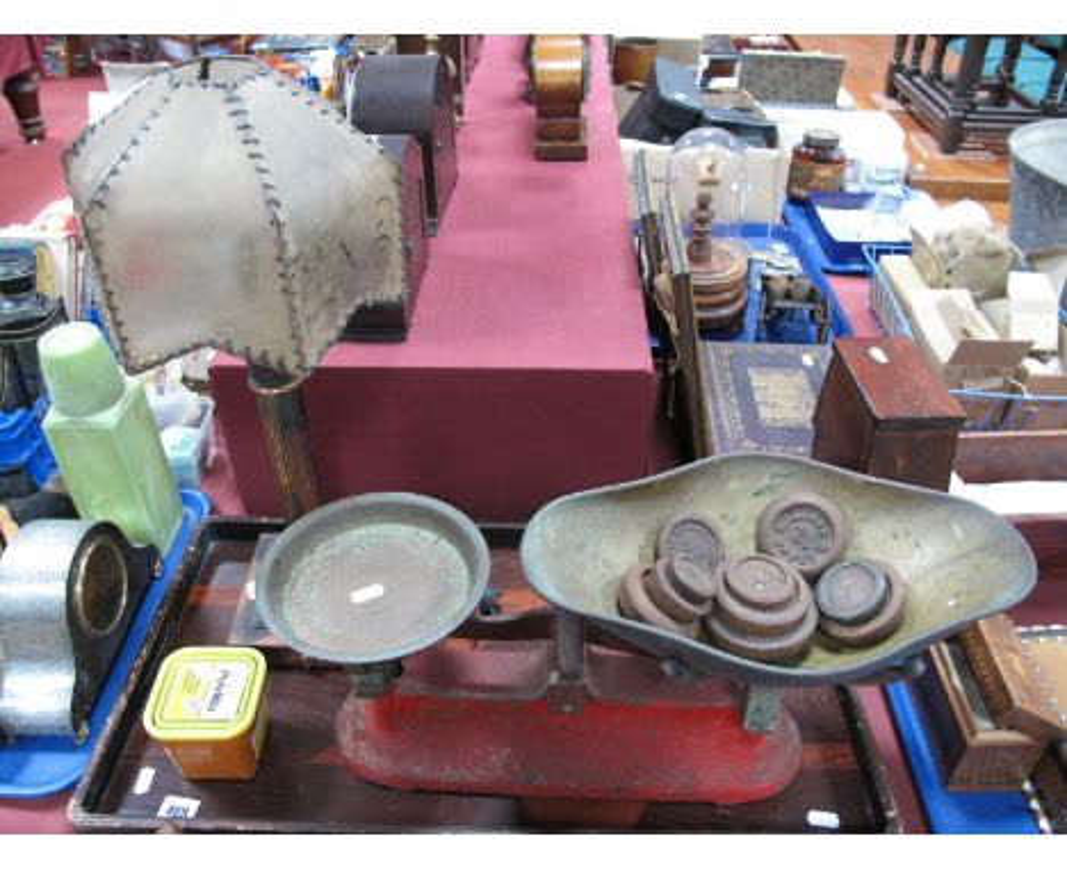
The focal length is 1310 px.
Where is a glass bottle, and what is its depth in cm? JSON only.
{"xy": [108, 438], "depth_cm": 114.1}
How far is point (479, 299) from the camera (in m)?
1.304
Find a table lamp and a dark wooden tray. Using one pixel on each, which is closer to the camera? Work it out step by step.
Table lamp: at (238, 231), depth ≈ 85.1 cm
Dark wooden tray: at (363, 806), depth ≈ 102.8 cm
Compare the depths: 85.1 < 102.8
Answer: table lamp
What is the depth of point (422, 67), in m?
1.354
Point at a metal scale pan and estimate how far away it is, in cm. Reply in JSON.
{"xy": [732, 495], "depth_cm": 100.0}
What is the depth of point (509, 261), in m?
1.386
